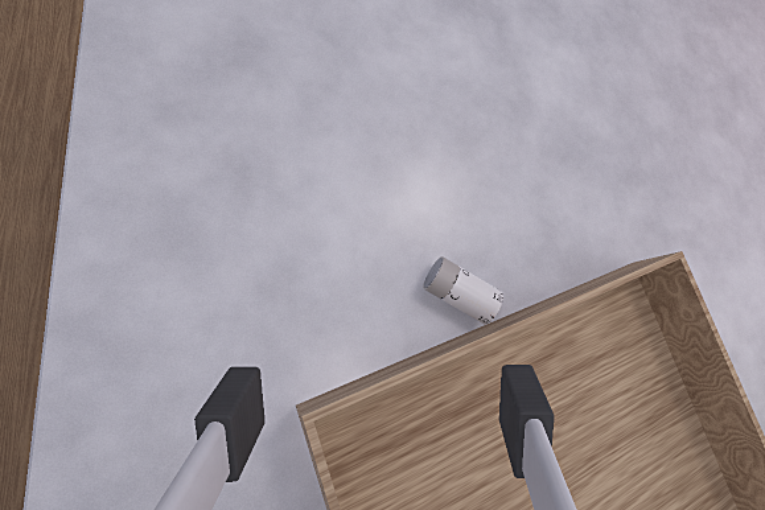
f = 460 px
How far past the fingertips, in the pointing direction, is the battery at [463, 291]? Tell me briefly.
16.8 centimeters from the fingertips.

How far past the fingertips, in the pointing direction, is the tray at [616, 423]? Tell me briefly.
17.6 centimeters from the fingertips.

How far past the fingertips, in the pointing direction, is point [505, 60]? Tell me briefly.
30.7 centimeters from the fingertips.

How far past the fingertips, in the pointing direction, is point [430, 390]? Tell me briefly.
15.1 centimeters from the fingertips.

